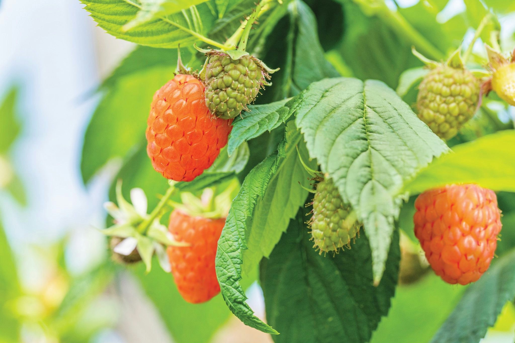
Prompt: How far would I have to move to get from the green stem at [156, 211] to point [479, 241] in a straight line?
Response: 8.7 centimeters

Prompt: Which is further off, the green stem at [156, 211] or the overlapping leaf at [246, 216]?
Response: The green stem

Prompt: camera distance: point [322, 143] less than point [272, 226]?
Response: Yes

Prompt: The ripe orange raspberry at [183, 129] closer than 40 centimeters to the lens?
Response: Yes

